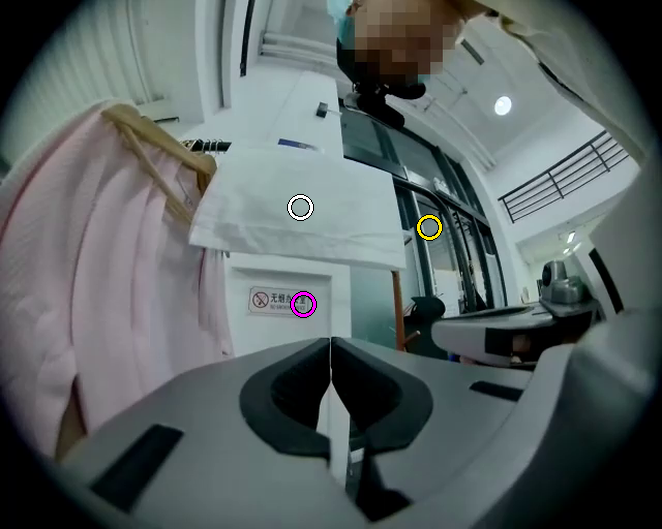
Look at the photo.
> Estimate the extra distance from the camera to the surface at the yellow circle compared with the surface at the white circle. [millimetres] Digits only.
1275
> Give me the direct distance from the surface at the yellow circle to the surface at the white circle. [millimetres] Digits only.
1753
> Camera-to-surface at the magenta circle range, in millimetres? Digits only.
651
